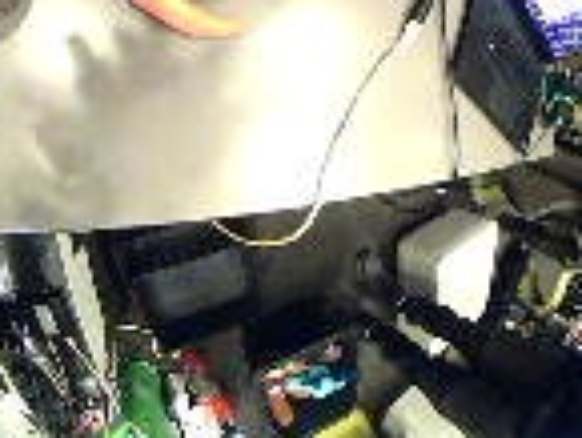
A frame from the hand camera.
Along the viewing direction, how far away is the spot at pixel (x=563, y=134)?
0.946 meters.
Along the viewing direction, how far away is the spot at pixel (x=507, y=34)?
0.409 meters.
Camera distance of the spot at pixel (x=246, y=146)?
0.283 meters.
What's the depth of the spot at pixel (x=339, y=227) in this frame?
1.227 meters.
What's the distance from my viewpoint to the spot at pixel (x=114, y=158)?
0.233 meters.
